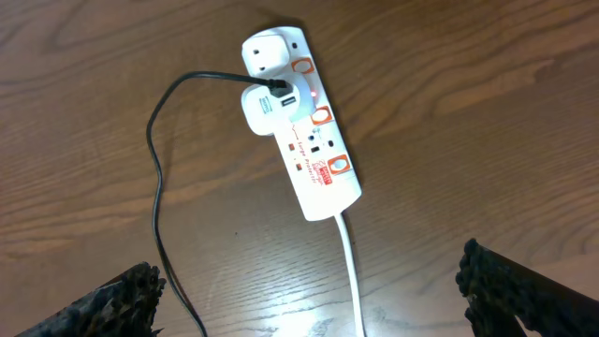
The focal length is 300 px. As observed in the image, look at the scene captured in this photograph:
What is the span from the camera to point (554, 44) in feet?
0.99

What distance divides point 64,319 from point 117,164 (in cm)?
36.2

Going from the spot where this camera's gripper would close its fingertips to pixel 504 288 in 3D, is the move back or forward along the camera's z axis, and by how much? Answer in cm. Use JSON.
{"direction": "back", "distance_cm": 2.1}

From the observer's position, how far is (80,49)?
0.38 m

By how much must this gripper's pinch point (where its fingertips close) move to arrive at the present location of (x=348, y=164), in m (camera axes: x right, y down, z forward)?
(0.054, -0.038, 0.222)

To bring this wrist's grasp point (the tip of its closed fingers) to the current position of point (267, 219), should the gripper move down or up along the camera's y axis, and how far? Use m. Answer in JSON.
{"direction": "down", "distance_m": 0.026}

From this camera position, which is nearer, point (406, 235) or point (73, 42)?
point (406, 235)

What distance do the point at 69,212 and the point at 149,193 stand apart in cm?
11.8

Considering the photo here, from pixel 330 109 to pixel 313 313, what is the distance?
231 millimetres

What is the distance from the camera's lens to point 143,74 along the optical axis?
1.205 ft

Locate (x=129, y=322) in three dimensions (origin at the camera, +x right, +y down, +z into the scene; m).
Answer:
(-0.046, 0.043, 0.084)

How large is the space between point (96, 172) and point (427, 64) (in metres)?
0.41

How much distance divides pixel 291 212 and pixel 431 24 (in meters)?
0.25

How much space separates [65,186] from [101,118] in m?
0.10

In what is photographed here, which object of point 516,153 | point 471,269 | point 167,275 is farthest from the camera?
point 167,275

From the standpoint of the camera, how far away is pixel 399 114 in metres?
0.33

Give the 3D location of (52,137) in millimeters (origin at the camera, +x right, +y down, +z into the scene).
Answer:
(-316, -39, 390)

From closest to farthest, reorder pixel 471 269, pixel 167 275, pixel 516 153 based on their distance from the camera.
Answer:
pixel 471 269 → pixel 516 153 → pixel 167 275

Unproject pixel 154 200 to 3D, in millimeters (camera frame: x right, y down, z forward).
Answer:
(-173, 41, 369)

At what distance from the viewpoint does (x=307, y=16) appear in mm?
336

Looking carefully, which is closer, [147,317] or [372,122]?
[147,317]

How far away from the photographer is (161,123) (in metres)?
0.37

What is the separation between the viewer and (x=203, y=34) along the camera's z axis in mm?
354

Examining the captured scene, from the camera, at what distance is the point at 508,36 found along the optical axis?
1.015 ft

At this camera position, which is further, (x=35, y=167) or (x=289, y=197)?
(x=35, y=167)

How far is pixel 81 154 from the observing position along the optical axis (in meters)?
0.39

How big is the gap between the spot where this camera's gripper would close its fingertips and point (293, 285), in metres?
0.28
